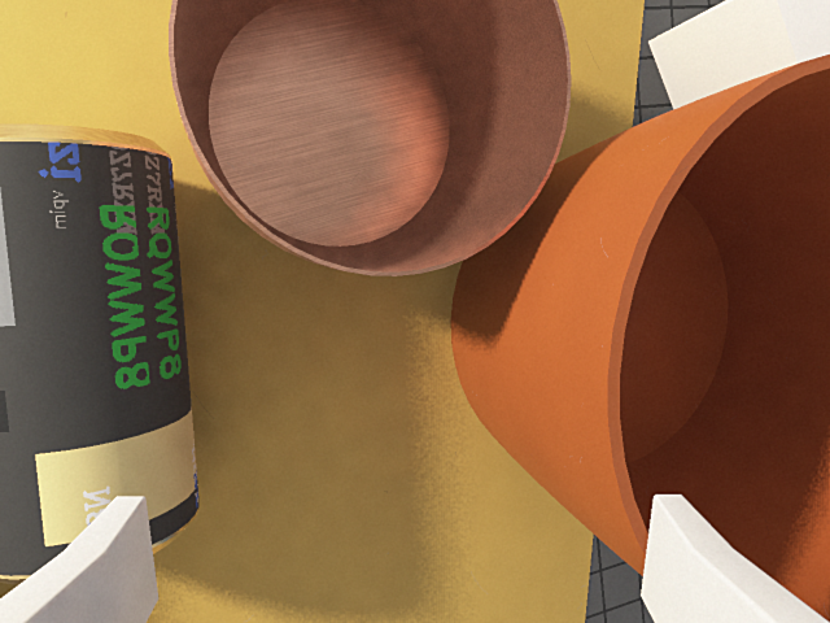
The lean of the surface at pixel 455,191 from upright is 10 degrees.
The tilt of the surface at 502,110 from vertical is 5 degrees.
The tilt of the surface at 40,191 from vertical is 84 degrees.
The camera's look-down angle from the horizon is 71 degrees.
